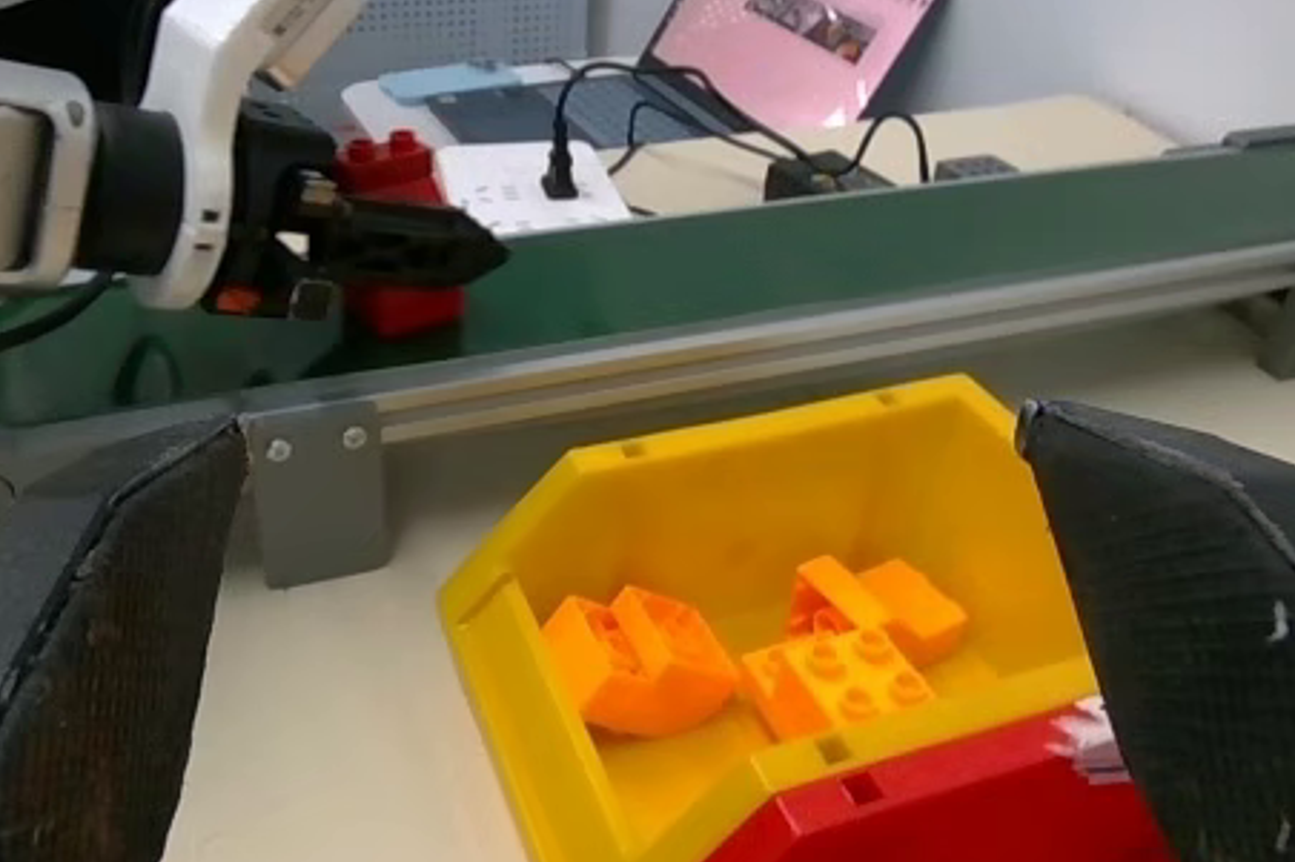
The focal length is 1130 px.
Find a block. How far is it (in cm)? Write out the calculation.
Location: (923, 628)
Opposite edges: (884, 566), (949, 653)
Apparent size = √((949 - 884)² + (653 - 566)²) = 109 px
True size ≈ 3.3 cm
Distance = focal length · true size / apparent size = 1130 · 3.3 / 109 = 34.2 cm
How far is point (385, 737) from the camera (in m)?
0.330
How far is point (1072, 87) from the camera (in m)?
0.874
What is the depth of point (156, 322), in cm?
39.1
